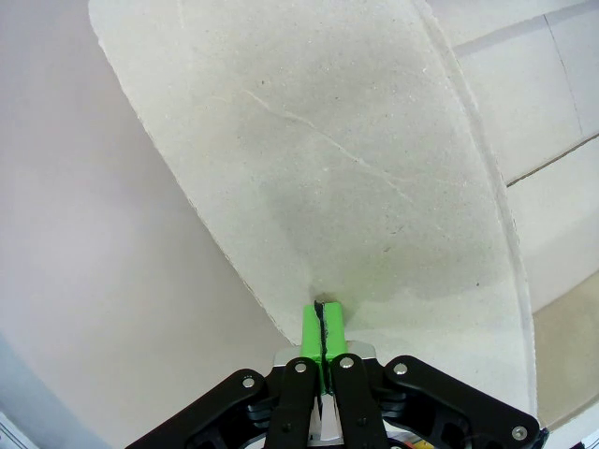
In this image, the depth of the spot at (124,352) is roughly 27 centimetres.
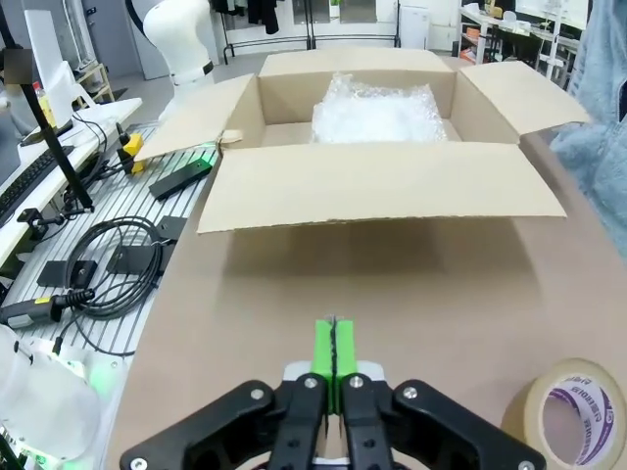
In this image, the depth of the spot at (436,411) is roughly 9 centimetres.
